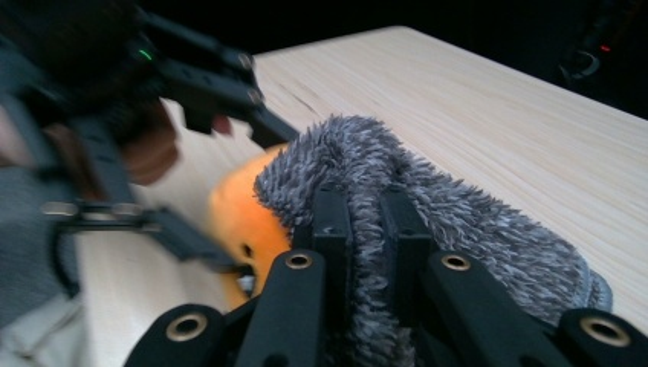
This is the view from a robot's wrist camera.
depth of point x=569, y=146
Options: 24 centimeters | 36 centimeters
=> 36 centimeters
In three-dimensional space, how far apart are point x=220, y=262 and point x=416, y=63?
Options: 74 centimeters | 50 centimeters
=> 50 centimeters
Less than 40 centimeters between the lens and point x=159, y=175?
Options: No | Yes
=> Yes
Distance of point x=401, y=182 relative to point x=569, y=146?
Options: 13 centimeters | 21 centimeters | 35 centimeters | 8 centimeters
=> 35 centimeters
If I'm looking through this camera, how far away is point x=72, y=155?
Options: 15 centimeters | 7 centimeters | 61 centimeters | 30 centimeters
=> 15 centimeters
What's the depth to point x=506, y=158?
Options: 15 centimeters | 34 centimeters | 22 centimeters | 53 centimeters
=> 34 centimeters
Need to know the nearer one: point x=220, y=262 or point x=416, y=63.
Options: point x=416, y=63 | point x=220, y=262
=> point x=220, y=262
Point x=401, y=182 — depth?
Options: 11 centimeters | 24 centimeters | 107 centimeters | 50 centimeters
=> 11 centimeters
